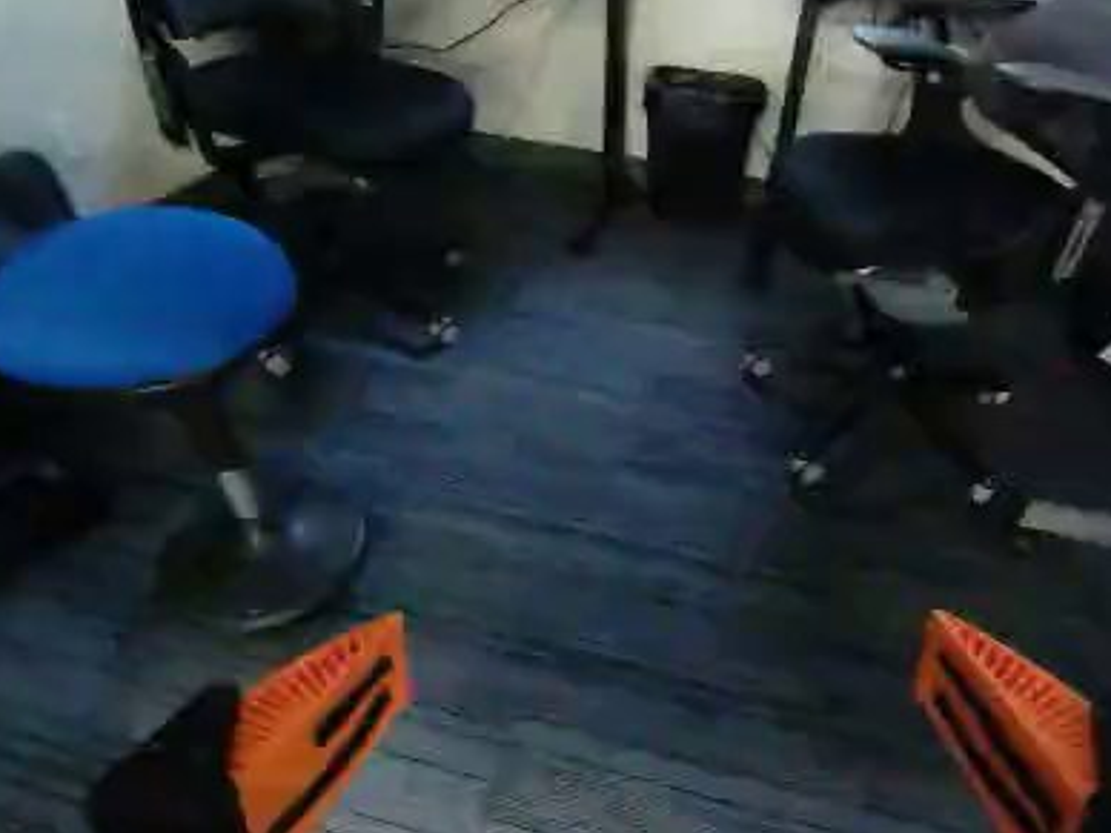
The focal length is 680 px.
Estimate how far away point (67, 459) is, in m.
1.288
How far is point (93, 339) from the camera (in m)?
0.718
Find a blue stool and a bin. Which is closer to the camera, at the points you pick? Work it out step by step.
Blue stool: at (138, 296), depth ~ 75.7 cm
Bin: at (702, 138), depth ~ 209.8 cm
Comparison: 75.7 < 209.8
Closer to the camera: blue stool
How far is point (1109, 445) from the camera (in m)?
1.583
